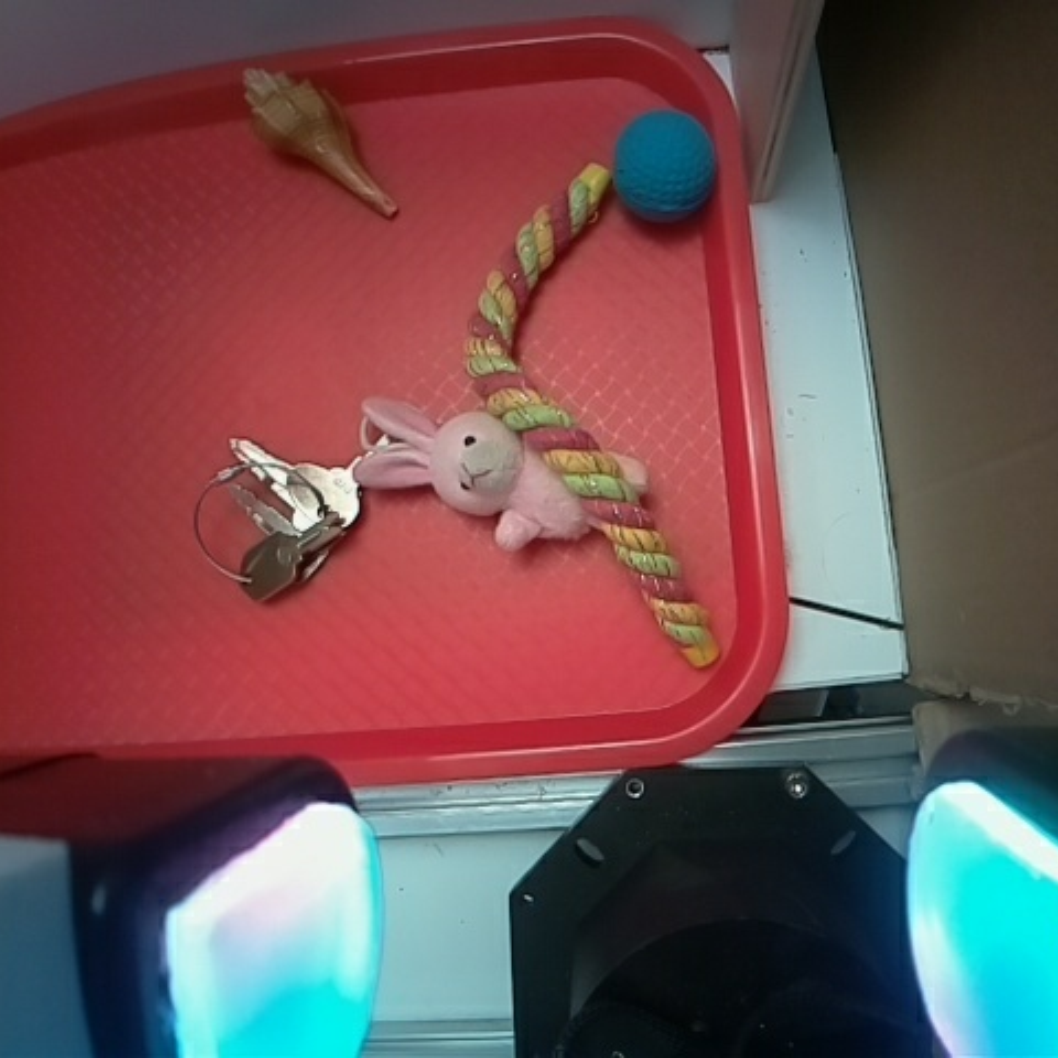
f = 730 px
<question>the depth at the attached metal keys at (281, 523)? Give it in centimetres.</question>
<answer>29.4</answer>
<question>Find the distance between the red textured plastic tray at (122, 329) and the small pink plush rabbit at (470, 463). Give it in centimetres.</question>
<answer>18.5</answer>
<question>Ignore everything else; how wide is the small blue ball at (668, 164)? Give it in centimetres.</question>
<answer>3.9</answer>
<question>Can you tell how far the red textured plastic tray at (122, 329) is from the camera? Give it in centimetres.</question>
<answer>30.7</answer>
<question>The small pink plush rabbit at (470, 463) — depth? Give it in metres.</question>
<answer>0.258</answer>
